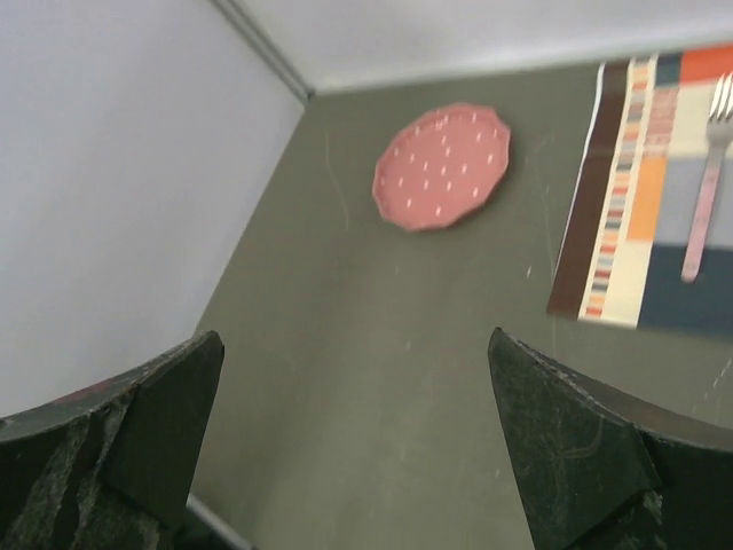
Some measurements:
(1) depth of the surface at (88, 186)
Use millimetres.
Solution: Roughly 649 mm from the viewpoint.
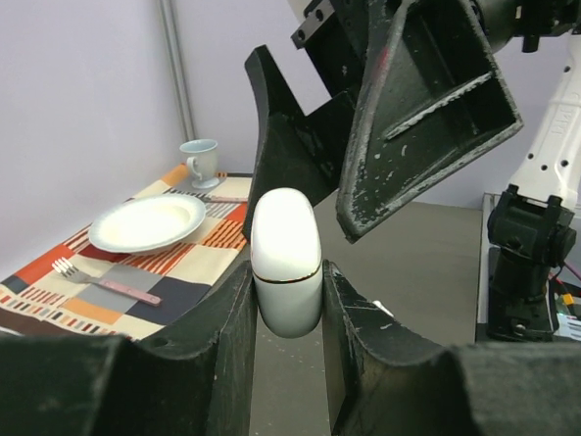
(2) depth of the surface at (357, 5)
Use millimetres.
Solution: Roughly 173 mm from the viewpoint.
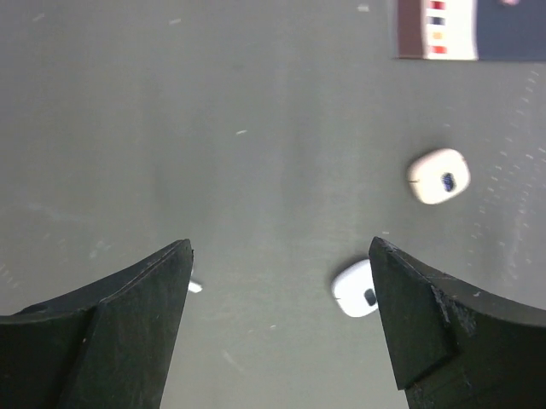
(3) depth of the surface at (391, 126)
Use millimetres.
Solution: Roughly 317 mm from the viewpoint.
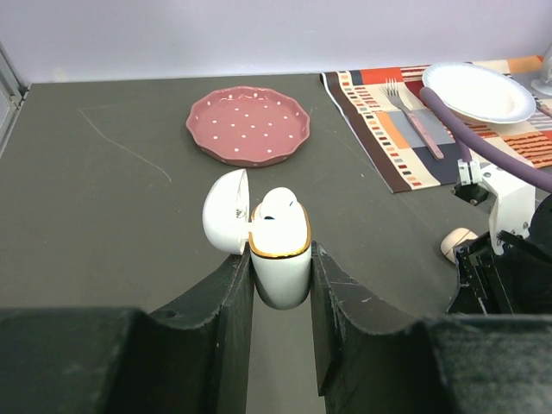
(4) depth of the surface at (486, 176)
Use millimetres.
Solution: Roughly 284 mm from the viewpoint.
